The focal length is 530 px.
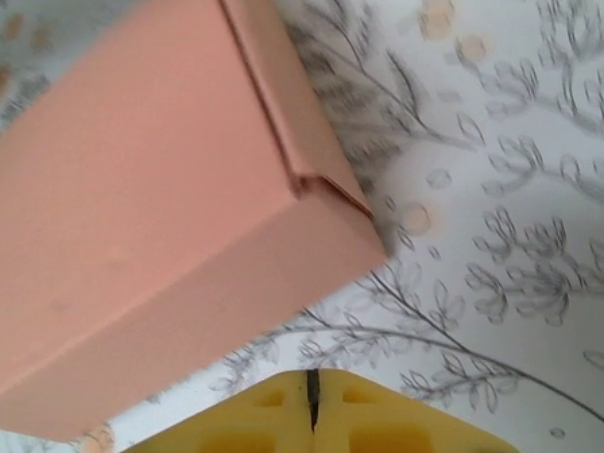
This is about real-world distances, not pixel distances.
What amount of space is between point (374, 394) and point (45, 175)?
151mm

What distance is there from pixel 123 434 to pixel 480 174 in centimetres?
15.4

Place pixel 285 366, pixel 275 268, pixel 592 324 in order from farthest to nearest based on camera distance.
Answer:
1. pixel 285 366
2. pixel 275 268
3. pixel 592 324

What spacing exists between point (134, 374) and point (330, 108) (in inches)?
4.33

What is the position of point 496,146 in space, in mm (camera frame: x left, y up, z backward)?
(-55, 23, -147)

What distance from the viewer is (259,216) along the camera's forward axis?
13.1 centimetres

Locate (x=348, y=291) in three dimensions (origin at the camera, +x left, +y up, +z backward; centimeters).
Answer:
(-1.4, -2.0, -16.1)

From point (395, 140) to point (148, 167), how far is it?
0.249 feet

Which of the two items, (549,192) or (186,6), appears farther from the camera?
(186,6)

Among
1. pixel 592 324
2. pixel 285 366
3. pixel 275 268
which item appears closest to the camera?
pixel 592 324

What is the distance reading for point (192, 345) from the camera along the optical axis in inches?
6.65

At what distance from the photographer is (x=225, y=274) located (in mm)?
144

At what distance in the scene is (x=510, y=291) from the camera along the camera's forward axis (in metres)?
0.137

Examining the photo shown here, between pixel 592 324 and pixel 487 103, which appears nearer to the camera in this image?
pixel 592 324

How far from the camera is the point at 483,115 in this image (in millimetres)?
151

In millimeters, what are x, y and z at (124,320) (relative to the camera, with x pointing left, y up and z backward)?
(50, -26, -150)

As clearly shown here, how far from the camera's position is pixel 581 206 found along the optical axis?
0.133 m

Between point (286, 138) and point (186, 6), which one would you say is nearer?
point (286, 138)

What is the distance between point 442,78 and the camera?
160 mm

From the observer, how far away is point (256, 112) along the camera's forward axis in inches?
5.47

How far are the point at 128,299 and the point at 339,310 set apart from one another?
0.061 metres

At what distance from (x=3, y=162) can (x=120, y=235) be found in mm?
82

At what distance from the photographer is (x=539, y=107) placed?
0.143m
